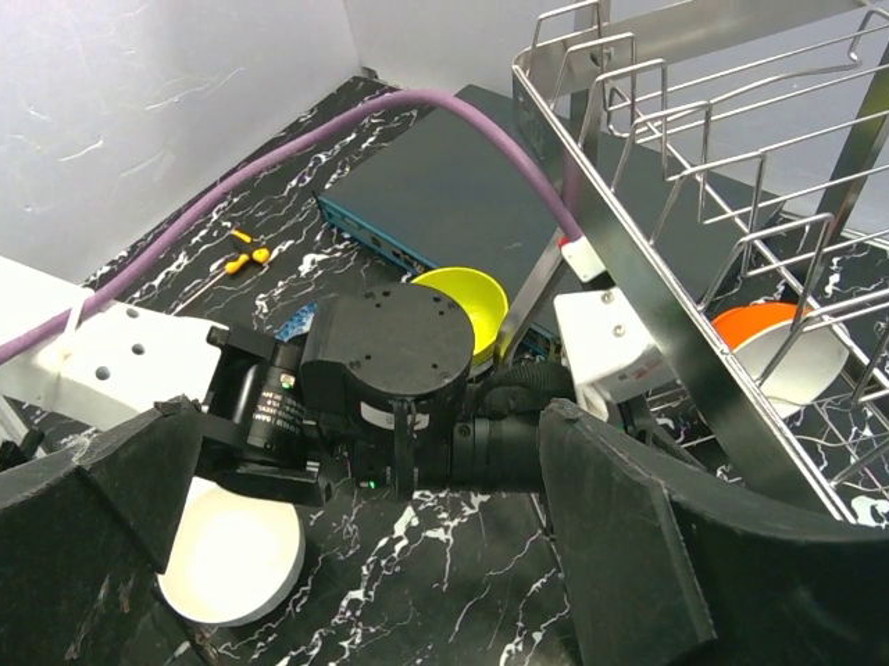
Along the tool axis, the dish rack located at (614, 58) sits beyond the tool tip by 19 centimetres.
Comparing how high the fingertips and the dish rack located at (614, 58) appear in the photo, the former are lower.
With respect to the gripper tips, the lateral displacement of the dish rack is 11 centimetres to the right.
